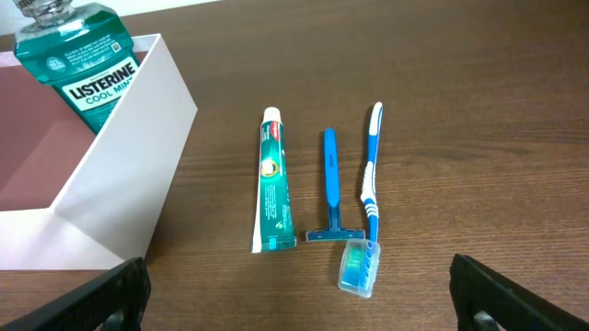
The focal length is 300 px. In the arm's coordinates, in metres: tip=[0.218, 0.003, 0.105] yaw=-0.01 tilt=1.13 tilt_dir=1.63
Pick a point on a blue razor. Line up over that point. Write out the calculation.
Blue razor: at (336, 233)
Going straight down, the gripper lands: below the picture
Offset right in the picture ~ 0.017 m
Offset up in the picture ~ 0.069 m
Picture right, in the arm's axes = (cos(yaw), sin(yaw)) = (cos(-0.01), sin(-0.01)) = (1.000, -0.010)
Picture up, in the arm's axes = (-sin(yaw), cos(yaw)) = (0.010, 1.000)
Move = offset right * picture right + offset up * picture up = 0.017 * (1.000, -0.010) + 0.069 * (0.010, 1.000) = (0.018, 0.069) m
Target = tip + move = (0.218, 0.003) + (0.018, 0.069) = (0.236, 0.072) m
Length of the move = sqrt(0.018**2 + 0.069**2) = 0.071 m
Lined up to begin with (within 0.02 m)? 0.071 >= 0.02, so no
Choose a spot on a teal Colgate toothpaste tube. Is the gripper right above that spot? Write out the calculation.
Teal Colgate toothpaste tube: at (274, 237)
Going straight down, the gripper lands: below the picture
Offset right in the picture ~ -0.029 m
Offset up in the picture ~ 0.067 m
Picture right, in the arm's axes = (cos(yaw), sin(yaw)) = (cos(-0.01), sin(-0.01)) = (1.000, -0.010)
Picture up, in the arm's axes = (-sin(yaw), cos(yaw)) = (0.010, 1.000)
Move = offset right * picture right + offset up * picture up = -0.029 * (1.000, -0.010) + 0.067 * (0.010, 1.000) = (-0.028, 0.067) m
Target = tip + move = (0.218, 0.003) + (-0.028, 0.067) = (0.190, 0.070) m
Length of the move = sqrt((-0.028)**2 + 0.067**2) = 0.073 m
Lined up (within 0.02 m)? 0.073 >= 0.02, so no
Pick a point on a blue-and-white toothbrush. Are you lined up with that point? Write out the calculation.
Blue-and-white toothbrush: at (369, 188)
Going straight down, the gripper lands: below the picture
Offset right in the picture ~ 0.046 m
Offset up in the picture ~ 0.104 m
Picture right, in the arm's axes = (cos(yaw), sin(yaw)) = (cos(-0.01), sin(-0.01)) = (1.000, -0.010)
Picture up, in the arm's axes = (-sin(yaw), cos(yaw)) = (0.010, 1.000)
Move = offset right * picture right + offset up * picture up = 0.046 * (1.000, -0.010) + 0.104 * (0.010, 1.000) = (0.047, 0.104) m
Target = tip + move = (0.218, 0.003) + (0.047, 0.104) = (0.265, 0.107) m
Length of the move = sqrt(0.047**2 + 0.104**2) = 0.114 m
Lined up (within 0.02 m)? 0.114 >= 0.02, so no
